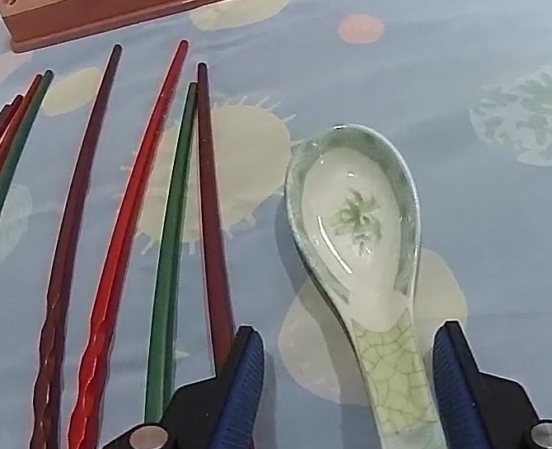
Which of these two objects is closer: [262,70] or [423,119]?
[423,119]

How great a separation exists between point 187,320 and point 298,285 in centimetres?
3.4

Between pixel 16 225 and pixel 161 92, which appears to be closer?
pixel 16 225

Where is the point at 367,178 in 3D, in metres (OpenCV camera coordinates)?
(0.027, -0.014, 0.150)

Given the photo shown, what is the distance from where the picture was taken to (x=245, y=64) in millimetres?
209

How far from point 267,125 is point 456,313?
0.318ft

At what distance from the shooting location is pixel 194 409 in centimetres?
9.0

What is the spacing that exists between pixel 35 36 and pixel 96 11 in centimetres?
4.6

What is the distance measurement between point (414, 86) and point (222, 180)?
0.256 feet

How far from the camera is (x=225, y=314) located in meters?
0.14

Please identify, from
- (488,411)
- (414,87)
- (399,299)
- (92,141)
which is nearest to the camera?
(488,411)

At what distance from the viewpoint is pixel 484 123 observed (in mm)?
161

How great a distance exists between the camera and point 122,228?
0.554 ft

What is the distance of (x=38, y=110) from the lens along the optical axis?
8.94 inches

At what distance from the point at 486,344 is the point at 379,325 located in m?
0.03

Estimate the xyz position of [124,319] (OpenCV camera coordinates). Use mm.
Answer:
(-47, 29, 151)

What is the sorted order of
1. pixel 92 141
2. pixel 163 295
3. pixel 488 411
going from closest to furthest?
pixel 488 411
pixel 163 295
pixel 92 141

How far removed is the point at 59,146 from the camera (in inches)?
8.14

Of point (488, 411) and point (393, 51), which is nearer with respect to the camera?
point (488, 411)

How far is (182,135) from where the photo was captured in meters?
0.19

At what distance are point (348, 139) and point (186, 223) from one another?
0.06m

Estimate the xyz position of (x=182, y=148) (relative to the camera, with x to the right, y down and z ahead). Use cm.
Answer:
(-3.5, -2.7, 18.5)

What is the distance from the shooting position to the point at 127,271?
161 mm
